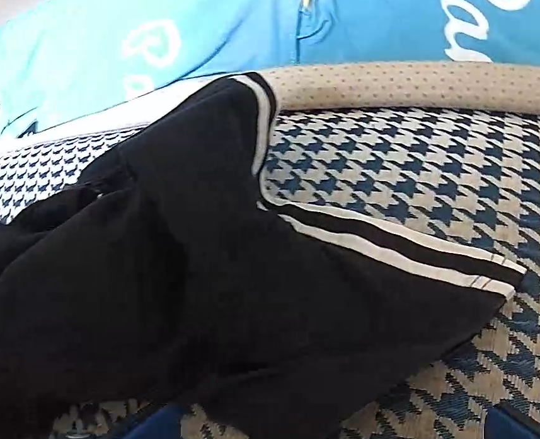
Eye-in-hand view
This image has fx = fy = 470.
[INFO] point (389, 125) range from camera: 33.5 cm.
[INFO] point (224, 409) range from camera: 19.2 cm.
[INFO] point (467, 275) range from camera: 20.0 cm.
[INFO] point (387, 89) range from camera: 35.3 cm.
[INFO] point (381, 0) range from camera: 35.1 cm.
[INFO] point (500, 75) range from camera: 31.1 cm.
